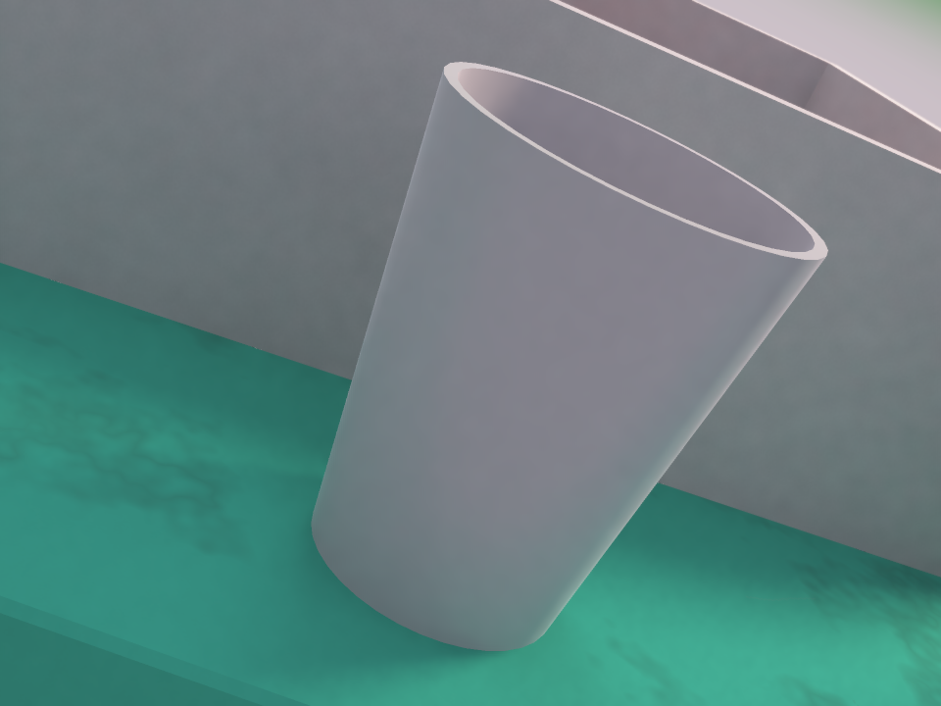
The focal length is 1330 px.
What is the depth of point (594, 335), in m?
0.25
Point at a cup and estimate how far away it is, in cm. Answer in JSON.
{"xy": [539, 353], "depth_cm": 25.0}
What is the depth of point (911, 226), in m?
0.39
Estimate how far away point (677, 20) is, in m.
0.65
